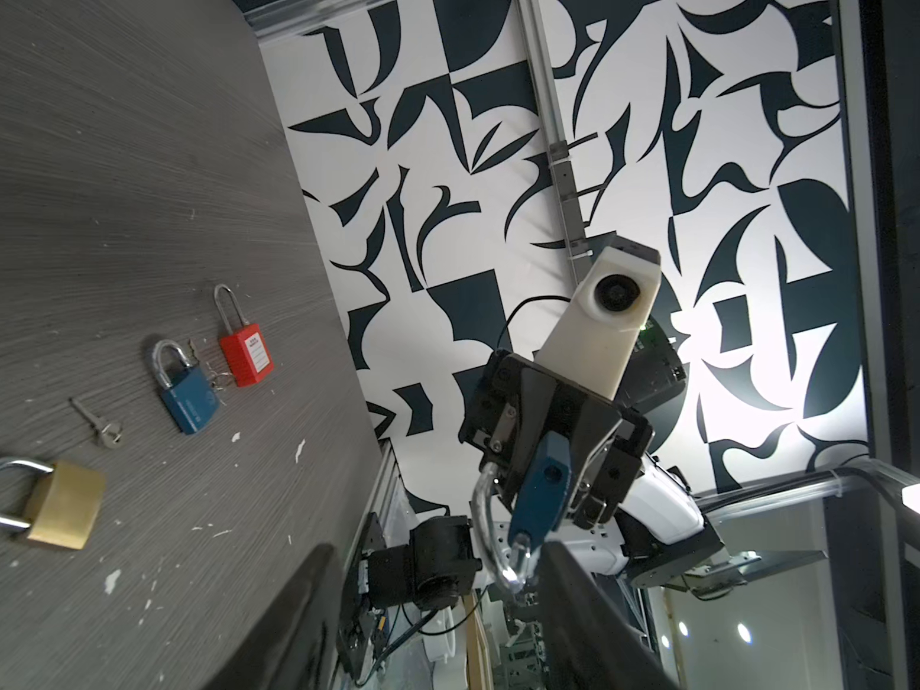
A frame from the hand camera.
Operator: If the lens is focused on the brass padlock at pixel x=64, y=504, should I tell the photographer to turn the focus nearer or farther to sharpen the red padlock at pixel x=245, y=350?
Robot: Farther
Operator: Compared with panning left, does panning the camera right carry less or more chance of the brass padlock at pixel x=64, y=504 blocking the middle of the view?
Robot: Less
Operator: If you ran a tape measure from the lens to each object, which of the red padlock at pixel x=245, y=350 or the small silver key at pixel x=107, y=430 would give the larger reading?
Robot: The red padlock
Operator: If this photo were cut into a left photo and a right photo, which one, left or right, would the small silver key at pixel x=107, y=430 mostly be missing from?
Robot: Right
